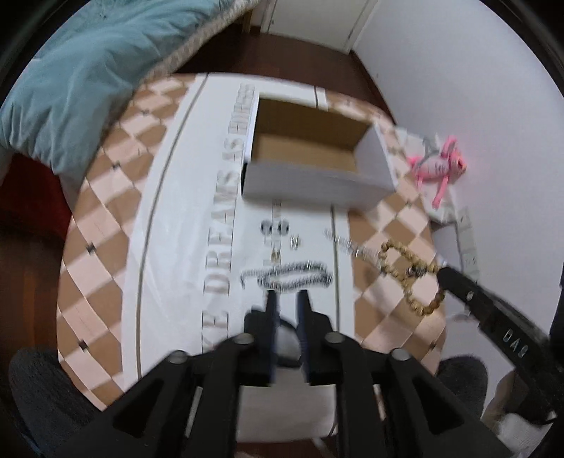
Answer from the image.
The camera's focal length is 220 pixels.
Would the surface at [421, 239] be more than 700 mm from the camera in this shot? Reply YES or NO.

NO

The surface at [421, 239] and the surface at [244, 301]: distance?

approx. 290 mm

Does the surface at [241, 146] fall at a range of less than 200 mm from the camera? Reply YES or NO.

NO

Let me know the depth of the surface at [406, 100].

approx. 931 mm

Please identify which of the surface at [318, 110] and the surface at [244, 301] is nearest the camera.

the surface at [244, 301]

